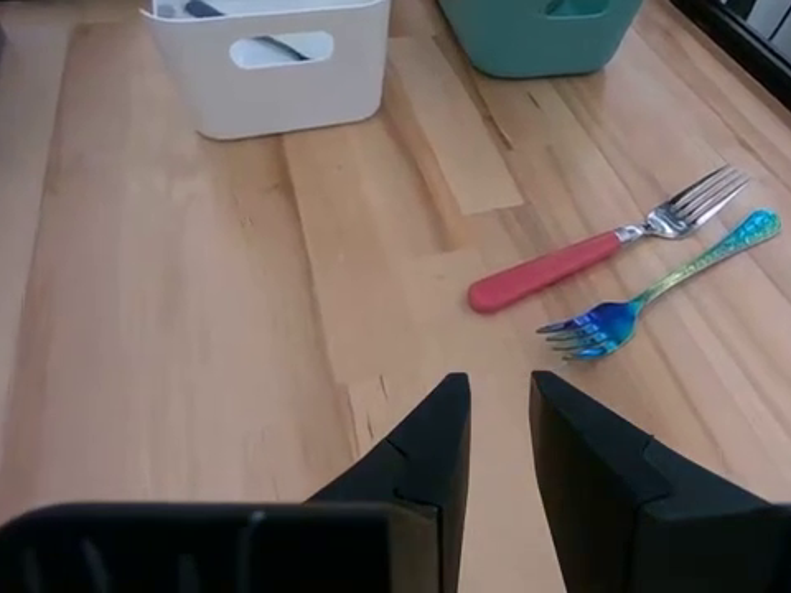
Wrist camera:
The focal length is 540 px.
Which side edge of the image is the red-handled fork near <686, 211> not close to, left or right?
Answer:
left
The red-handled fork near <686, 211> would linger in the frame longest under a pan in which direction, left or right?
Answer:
right
